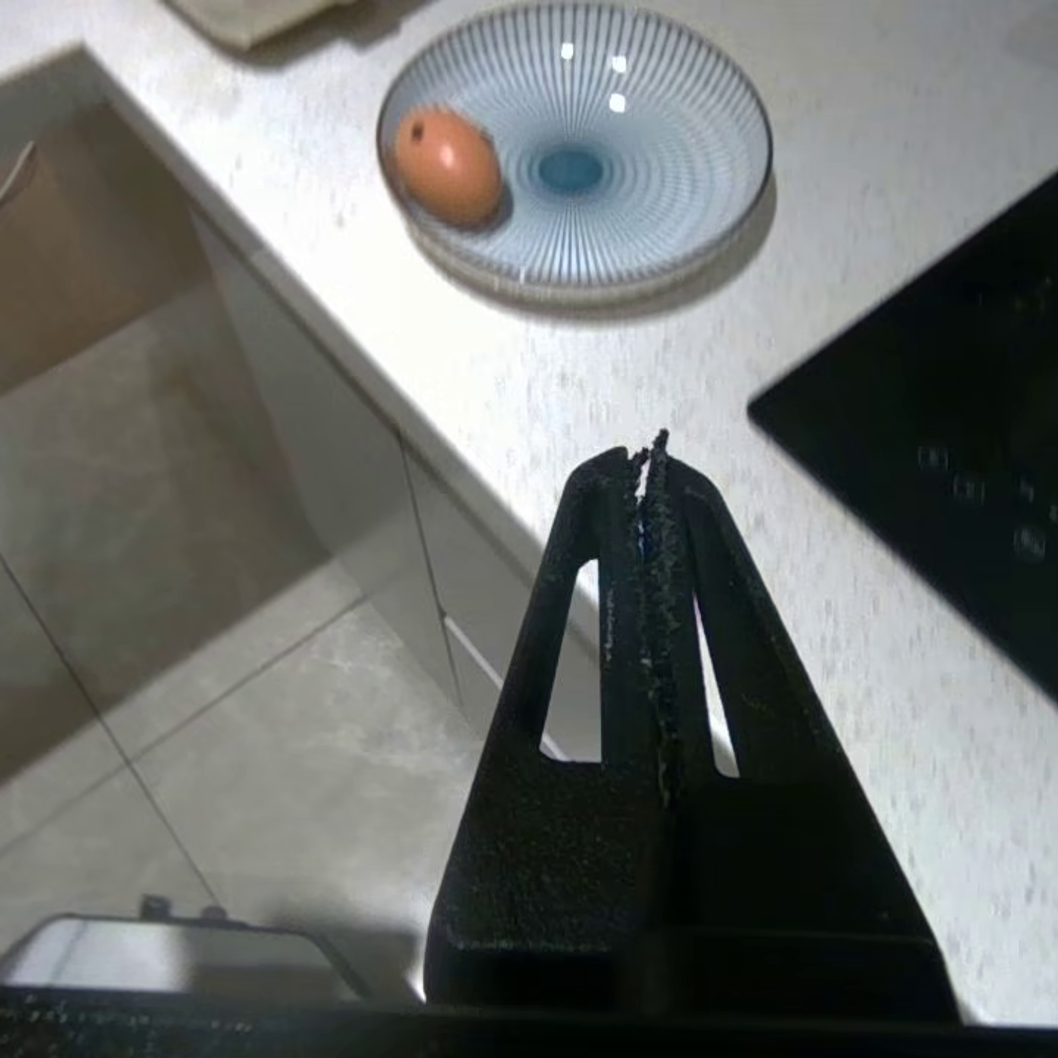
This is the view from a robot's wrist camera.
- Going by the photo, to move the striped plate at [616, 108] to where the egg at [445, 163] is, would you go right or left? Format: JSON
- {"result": "left"}
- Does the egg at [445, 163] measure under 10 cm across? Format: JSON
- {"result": true}
